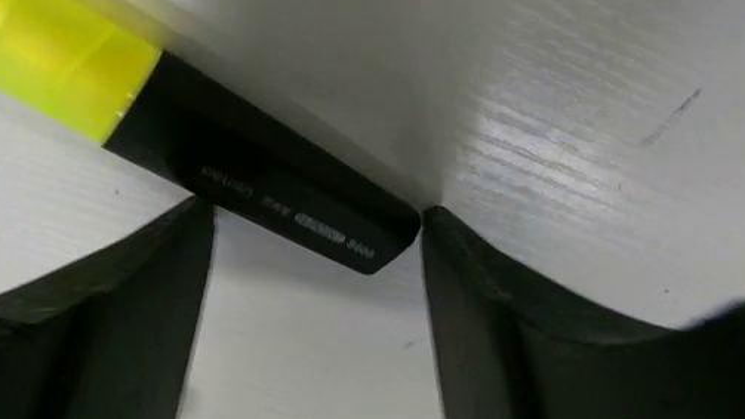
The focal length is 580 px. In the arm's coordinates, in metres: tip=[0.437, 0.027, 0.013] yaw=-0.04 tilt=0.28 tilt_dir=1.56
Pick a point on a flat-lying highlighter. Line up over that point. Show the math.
Flat-lying highlighter: pixel (234, 169)
Going straight down, the gripper lands at: (314, 212)
Gap right in the image ≈ -0.017 m
Gap up in the image ≈ 0.020 m
Image right, in the arm's axes = (cos(yaw), sin(yaw)) = (cos(-0.04), sin(-0.04)) = (0.999, -0.040)
Image up, in the arm's axes = (-sin(yaw), cos(yaw)) = (0.040, 0.999)
Move = gap right * image right + gap up * image up = -0.017 * (0.999, -0.040) + 0.020 * (0.040, 0.999) = (-0.016, 0.021) m
Target = tip + move = (0.437, 0.027) + (-0.016, 0.021) = (0.421, 0.048) m
Length of the move = sqrt((-0.016)^2 + 0.021^2) = 0.026 m
Lined up before moving (within 0.02 m)? 0.026 >= 0.02, so no
